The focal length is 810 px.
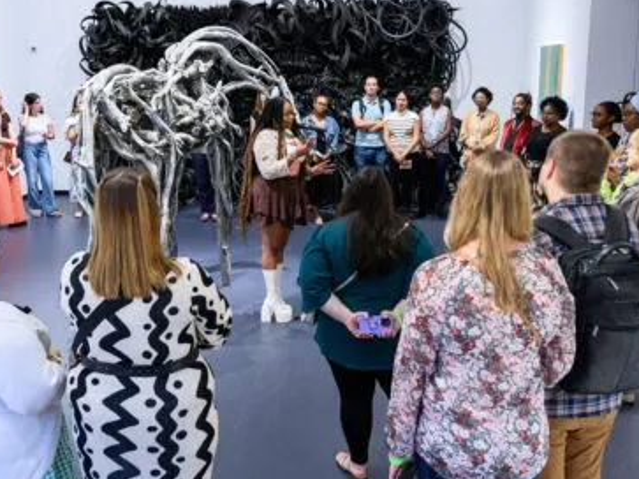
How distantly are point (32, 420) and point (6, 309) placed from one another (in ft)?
1.12

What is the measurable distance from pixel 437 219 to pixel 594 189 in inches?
277

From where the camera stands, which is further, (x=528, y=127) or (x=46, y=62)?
(x=46, y=62)

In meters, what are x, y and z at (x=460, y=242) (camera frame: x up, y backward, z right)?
(-0.01, -2.09, 0.35)

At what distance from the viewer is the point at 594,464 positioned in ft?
8.44

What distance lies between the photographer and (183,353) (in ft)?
6.99

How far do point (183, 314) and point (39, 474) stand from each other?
0.70 m

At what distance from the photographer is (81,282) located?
2.06m

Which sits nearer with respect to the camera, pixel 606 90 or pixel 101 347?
pixel 101 347

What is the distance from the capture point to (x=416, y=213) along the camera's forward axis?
973cm

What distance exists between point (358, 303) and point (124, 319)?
1281 millimetres

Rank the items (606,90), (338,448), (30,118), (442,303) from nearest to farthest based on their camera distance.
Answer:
(442,303) → (338,448) → (606,90) → (30,118)

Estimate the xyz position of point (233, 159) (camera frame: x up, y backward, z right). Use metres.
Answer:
(0.62, -6.22, -0.67)

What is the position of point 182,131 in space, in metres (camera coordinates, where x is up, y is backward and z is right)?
(0.73, -5.41, -0.93)

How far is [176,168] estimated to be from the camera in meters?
5.15

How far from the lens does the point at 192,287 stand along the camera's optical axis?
2.12 m

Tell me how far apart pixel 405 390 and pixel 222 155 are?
4085 mm

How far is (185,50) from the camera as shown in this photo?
18.4 feet

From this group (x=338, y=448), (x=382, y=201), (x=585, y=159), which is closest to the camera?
(x=585, y=159)

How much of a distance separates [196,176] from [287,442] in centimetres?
647

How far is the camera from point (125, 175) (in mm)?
2062

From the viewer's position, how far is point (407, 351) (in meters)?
2.10

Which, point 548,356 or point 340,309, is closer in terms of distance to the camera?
point 548,356
